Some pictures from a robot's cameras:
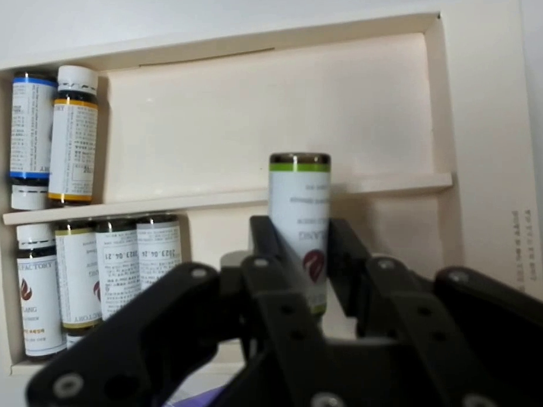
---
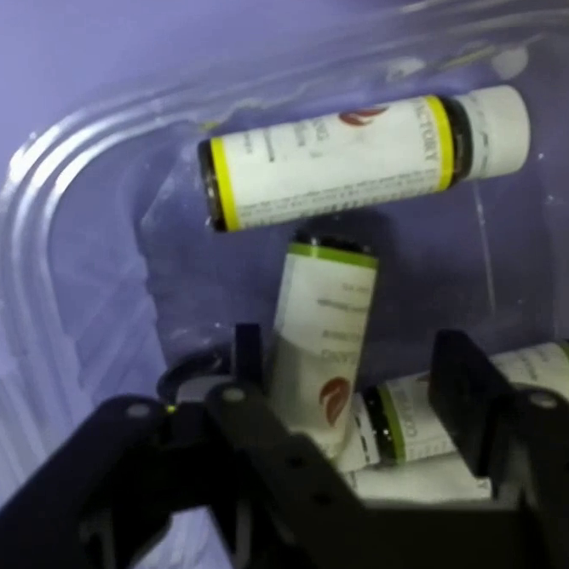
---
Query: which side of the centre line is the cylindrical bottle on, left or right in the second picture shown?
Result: right
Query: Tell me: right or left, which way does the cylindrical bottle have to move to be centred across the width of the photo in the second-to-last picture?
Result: right
